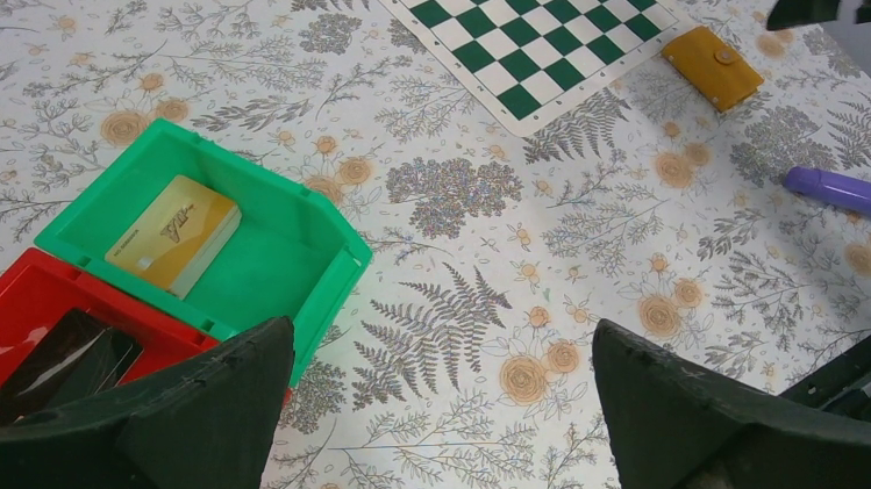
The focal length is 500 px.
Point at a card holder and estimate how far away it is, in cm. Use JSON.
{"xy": [706, 59], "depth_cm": 58.4}
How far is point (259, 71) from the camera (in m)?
0.487
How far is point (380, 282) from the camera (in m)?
0.421
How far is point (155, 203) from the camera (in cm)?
37.9
